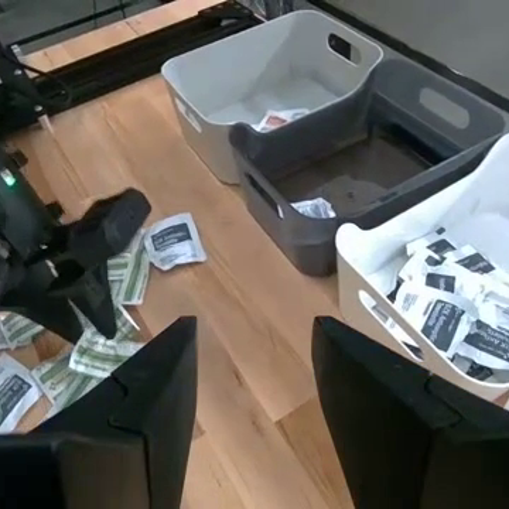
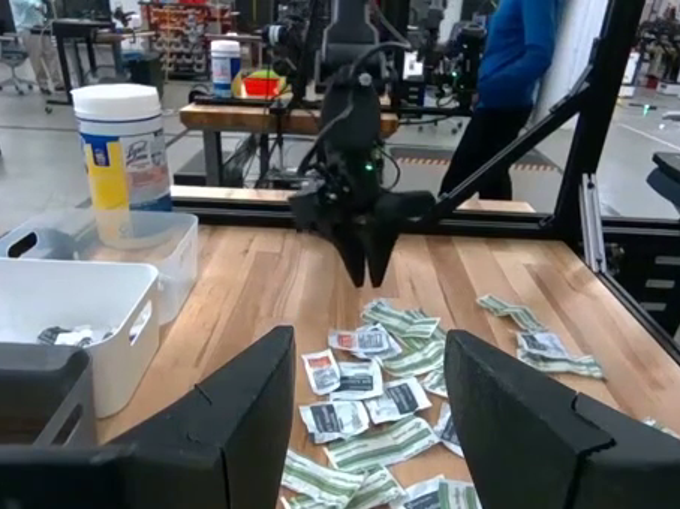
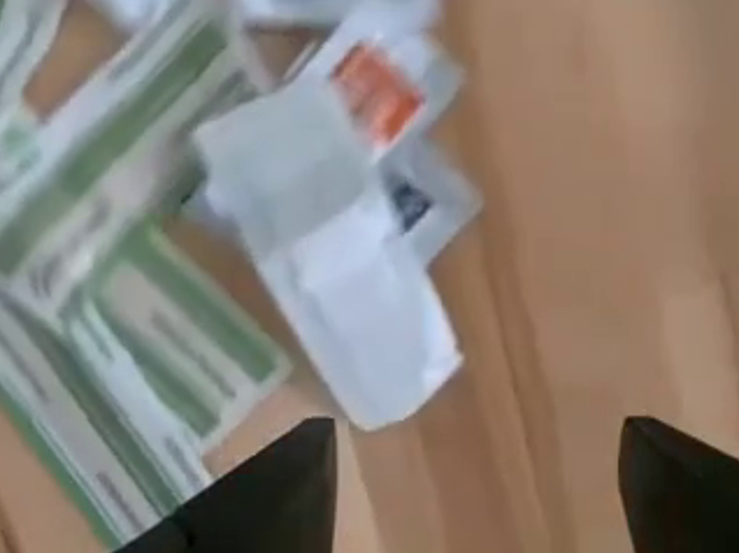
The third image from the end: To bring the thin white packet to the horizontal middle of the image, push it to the right.
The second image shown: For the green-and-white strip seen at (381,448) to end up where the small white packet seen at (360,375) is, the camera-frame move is 1.3 cm to the left, 4.3 cm up and 7.7 cm forward.
